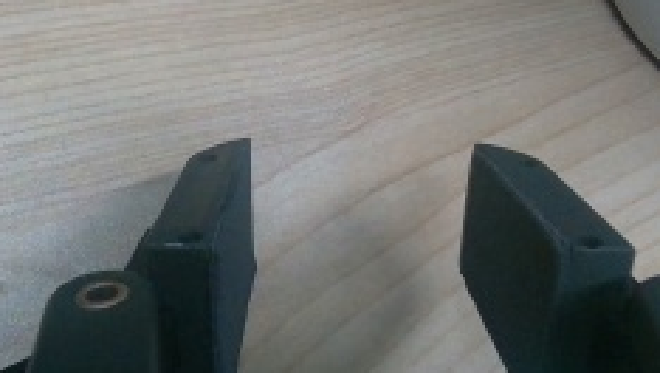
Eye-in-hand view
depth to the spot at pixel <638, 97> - 172 mm
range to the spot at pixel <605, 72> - 173 mm
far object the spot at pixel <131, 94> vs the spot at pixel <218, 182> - the spot at pixel <131, 94>
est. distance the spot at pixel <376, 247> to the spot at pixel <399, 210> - 11 mm
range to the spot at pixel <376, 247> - 124 mm
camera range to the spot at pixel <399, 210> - 130 mm
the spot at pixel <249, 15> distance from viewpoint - 143 mm
